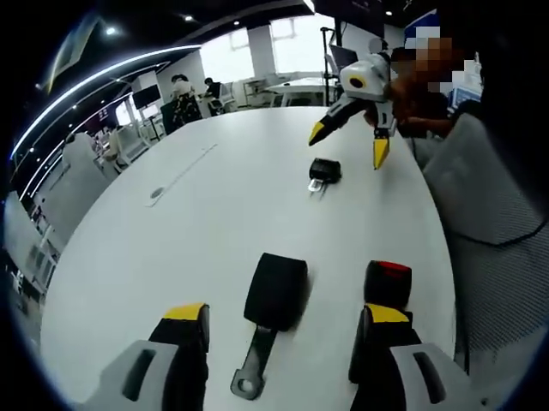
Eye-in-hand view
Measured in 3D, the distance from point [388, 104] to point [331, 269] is 11 inches.
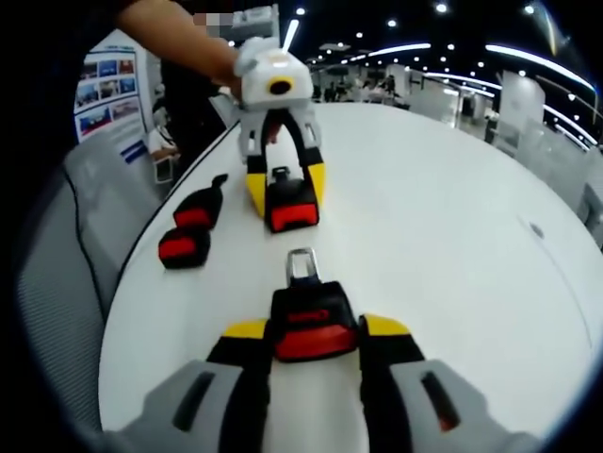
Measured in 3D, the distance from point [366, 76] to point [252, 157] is 240 inches.
